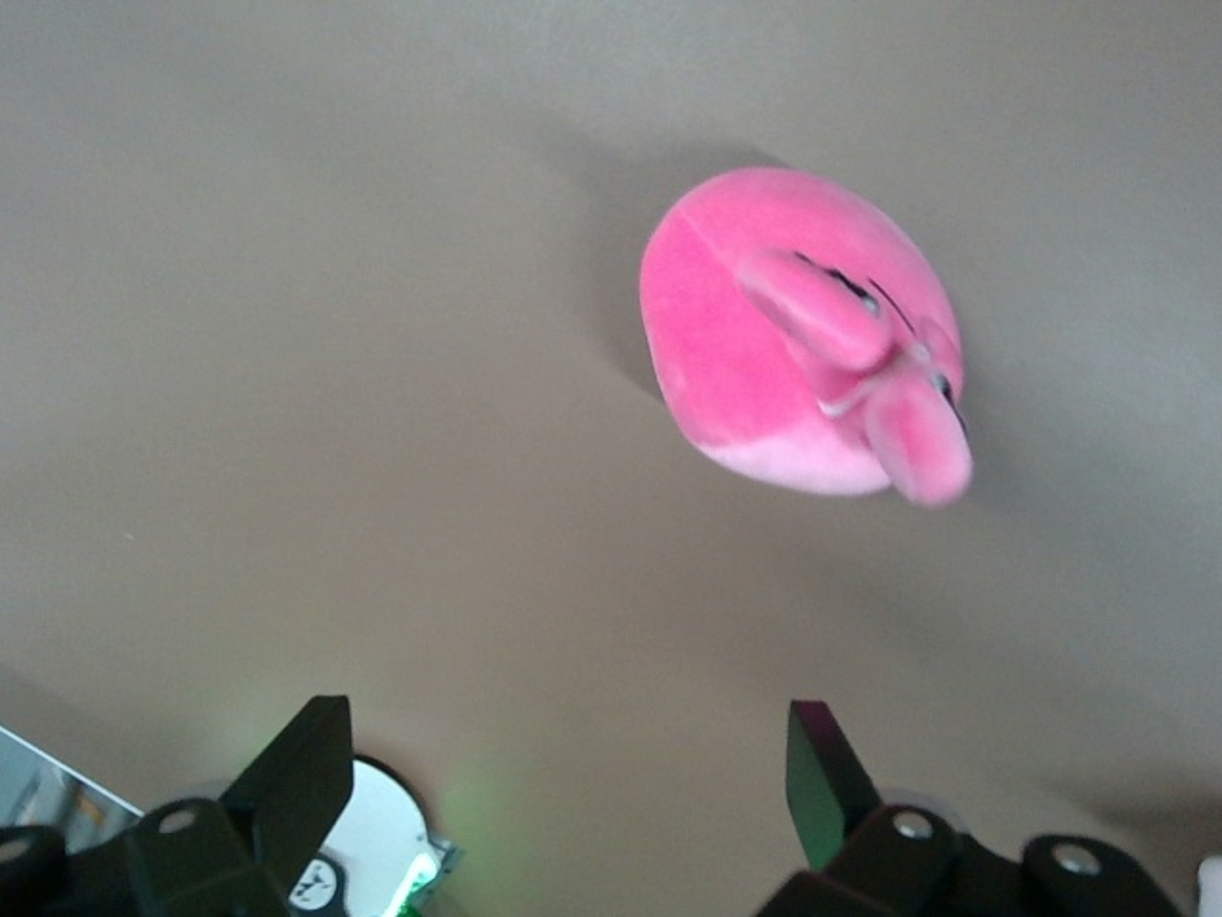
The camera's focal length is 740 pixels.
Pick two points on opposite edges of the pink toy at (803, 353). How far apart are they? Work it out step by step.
Physical span ≈ 15.5 cm
Opposite edges: (787, 171), (816, 492)
Span in the image = √((816 - 787)² + (492 - 171)²) = 322 px
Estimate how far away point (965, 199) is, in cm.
41.0
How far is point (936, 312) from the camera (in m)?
0.343
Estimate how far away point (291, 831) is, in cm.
12.4
